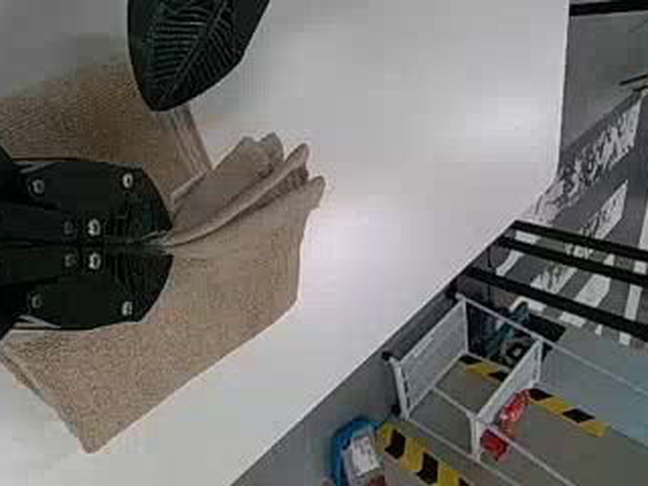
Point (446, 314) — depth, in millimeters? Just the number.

2326

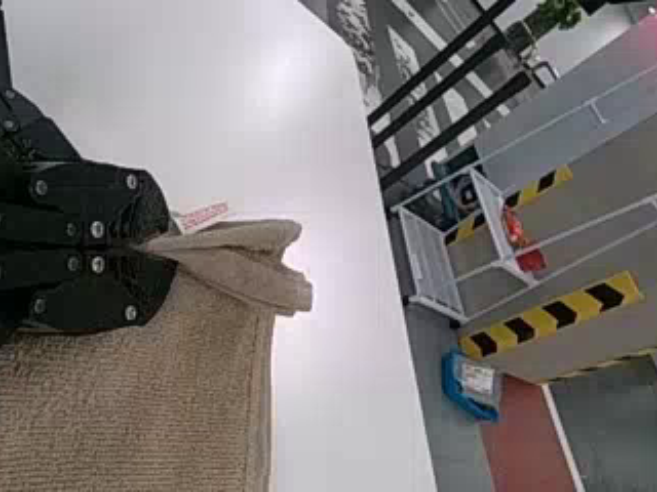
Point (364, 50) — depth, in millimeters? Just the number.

3441

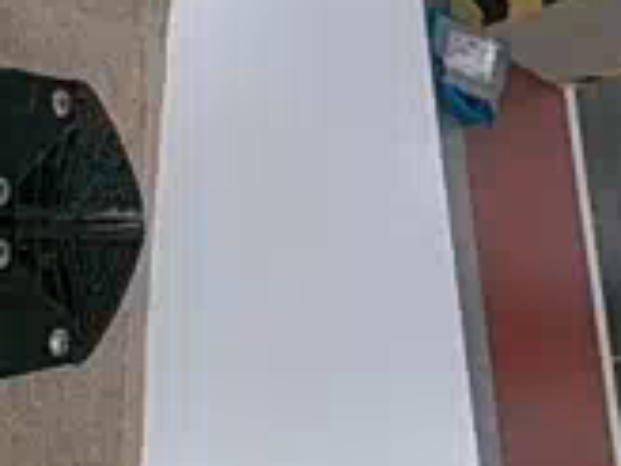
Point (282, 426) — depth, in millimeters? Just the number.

349

